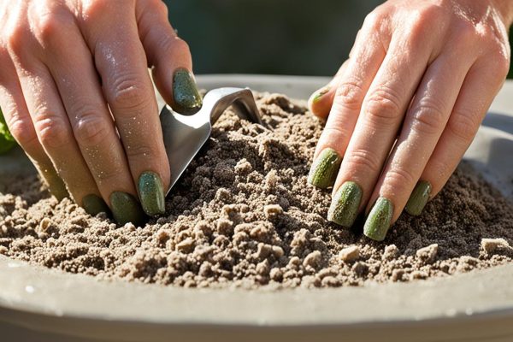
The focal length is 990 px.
Operator: Estimate depth: the metal trowel.
a) 22.1 cm
b) 31.6 cm
c) 45.4 cm
Robot: c)
